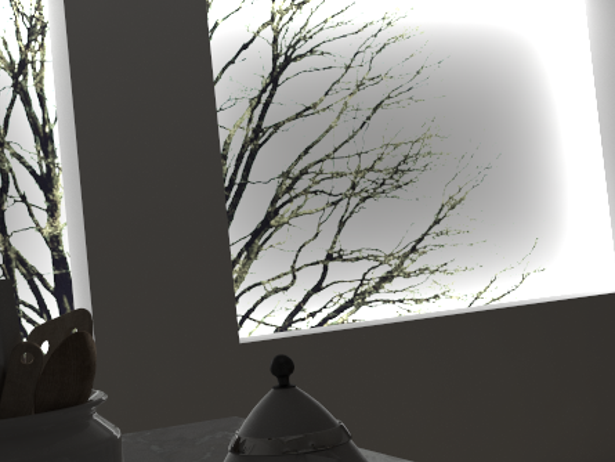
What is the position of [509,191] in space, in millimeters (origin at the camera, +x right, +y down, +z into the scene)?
(828, -164, 5078)

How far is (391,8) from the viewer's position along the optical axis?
16.0ft

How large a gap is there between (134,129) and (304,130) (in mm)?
906

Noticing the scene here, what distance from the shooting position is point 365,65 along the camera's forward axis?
4.82 metres

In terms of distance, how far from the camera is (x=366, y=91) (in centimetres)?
482

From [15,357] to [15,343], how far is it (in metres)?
0.01

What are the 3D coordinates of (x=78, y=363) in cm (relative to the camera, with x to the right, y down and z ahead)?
(-15, 9, 79)

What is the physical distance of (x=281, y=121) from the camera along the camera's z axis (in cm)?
466

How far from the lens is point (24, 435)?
2.54 feet

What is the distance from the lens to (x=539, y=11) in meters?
5.19

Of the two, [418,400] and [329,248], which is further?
[329,248]

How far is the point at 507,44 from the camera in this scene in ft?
16.8

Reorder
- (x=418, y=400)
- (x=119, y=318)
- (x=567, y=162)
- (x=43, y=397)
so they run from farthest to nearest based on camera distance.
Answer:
1. (x=567, y=162)
2. (x=418, y=400)
3. (x=119, y=318)
4. (x=43, y=397)

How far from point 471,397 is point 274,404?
385 centimetres

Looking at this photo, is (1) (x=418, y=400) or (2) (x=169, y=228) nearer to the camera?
(2) (x=169, y=228)

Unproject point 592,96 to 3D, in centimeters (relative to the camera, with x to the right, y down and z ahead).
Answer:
(122, -58, 528)

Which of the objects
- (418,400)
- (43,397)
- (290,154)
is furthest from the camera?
(290,154)

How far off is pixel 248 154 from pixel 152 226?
717 mm

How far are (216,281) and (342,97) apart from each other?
1070 mm

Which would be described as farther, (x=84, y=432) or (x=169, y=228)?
(x=169, y=228)

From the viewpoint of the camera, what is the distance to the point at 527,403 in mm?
4576

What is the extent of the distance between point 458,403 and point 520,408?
26 centimetres

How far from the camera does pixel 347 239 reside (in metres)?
4.76
